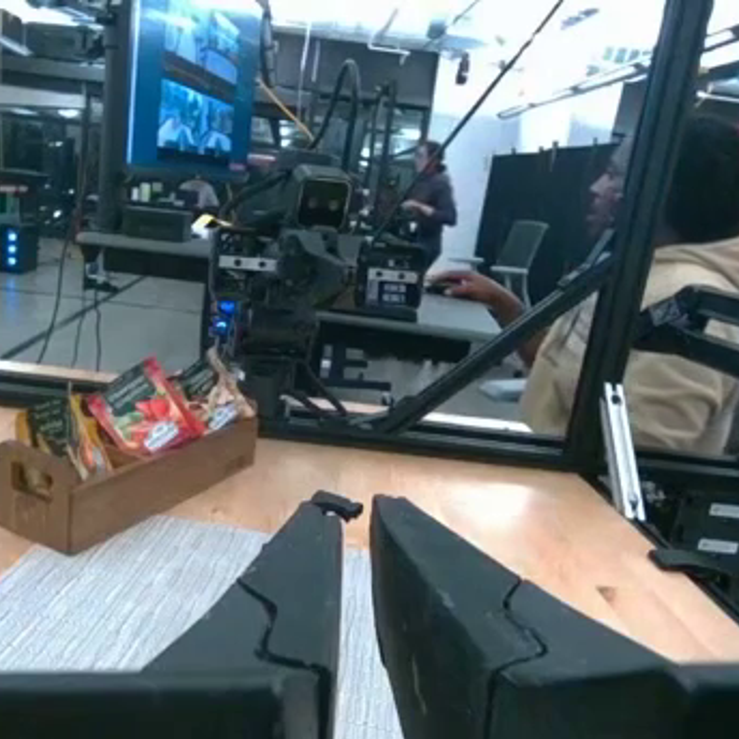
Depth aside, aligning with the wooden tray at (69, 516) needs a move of 15 cm to the left and 18 cm down.
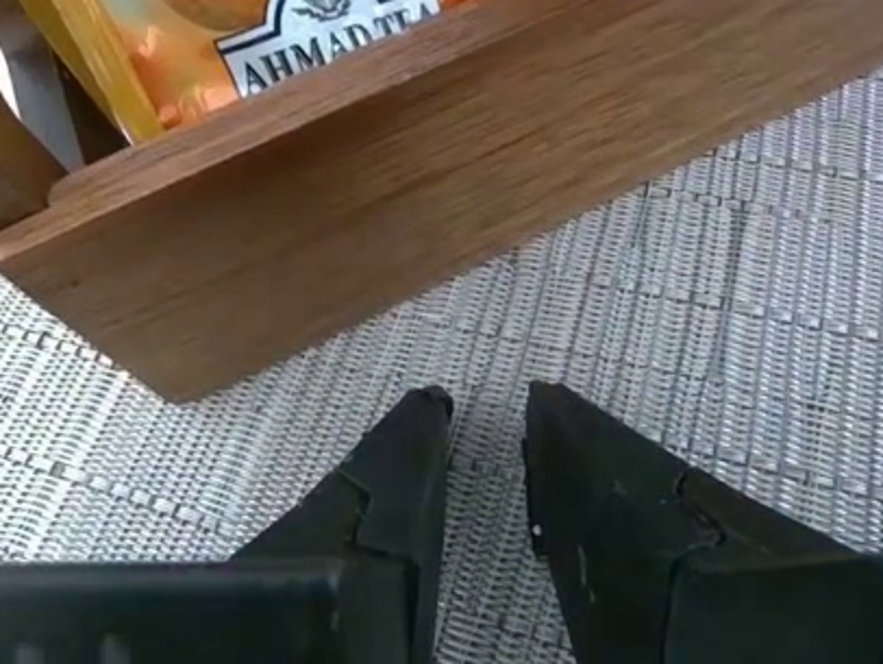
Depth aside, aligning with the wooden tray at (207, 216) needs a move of 3 cm to the left and 3 cm up.
